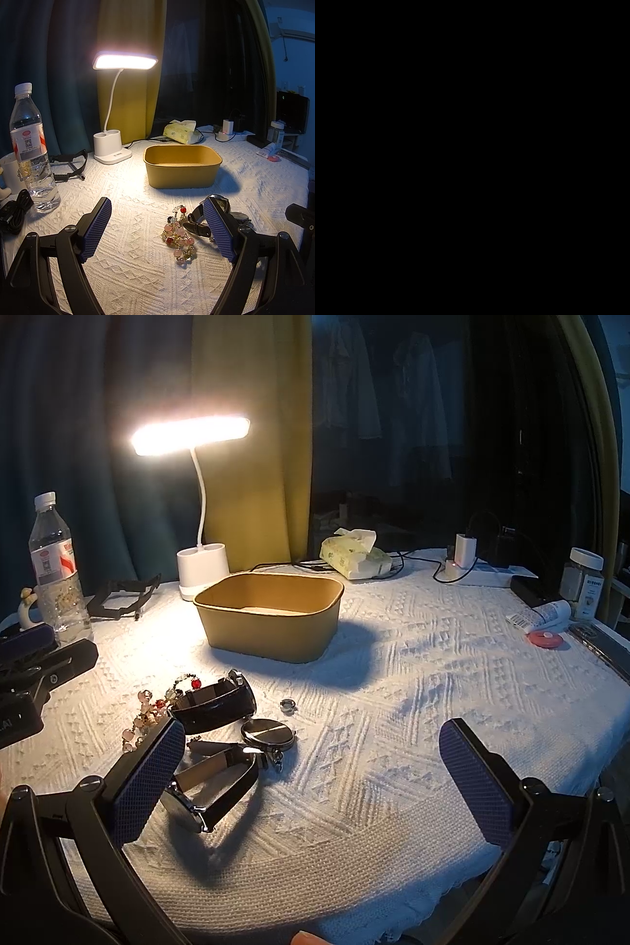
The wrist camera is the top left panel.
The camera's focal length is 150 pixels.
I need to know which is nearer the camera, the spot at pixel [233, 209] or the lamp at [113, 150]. The spot at pixel [233, 209]
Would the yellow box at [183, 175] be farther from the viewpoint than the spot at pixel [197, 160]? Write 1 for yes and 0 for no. 0
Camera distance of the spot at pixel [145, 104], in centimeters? 51.9 cm
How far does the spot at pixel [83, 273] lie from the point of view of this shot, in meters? 0.043 m
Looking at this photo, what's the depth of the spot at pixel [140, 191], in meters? 0.293 m
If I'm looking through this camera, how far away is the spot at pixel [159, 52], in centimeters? 43.4 cm
